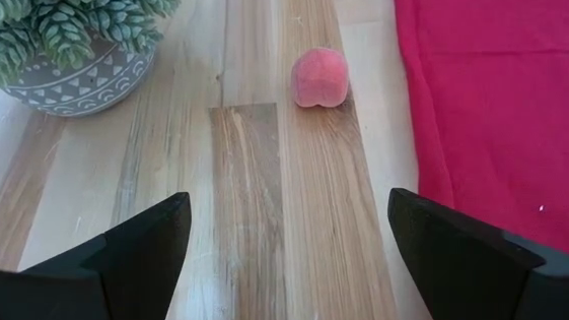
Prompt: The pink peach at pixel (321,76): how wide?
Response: 0.030 m

